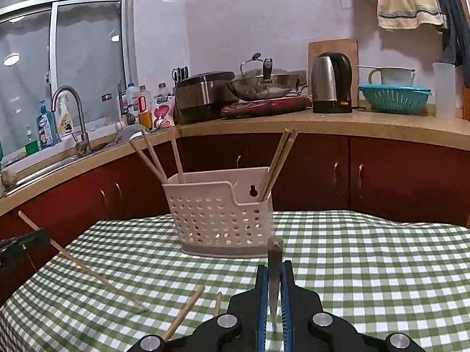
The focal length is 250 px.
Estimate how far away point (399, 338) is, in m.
0.07
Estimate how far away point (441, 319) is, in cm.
25.2
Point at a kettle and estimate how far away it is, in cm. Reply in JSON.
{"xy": [332, 68], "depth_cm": 74.5}
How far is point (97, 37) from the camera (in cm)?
104.0
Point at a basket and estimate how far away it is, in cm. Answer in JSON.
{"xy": [220, 220], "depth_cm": 40.8}
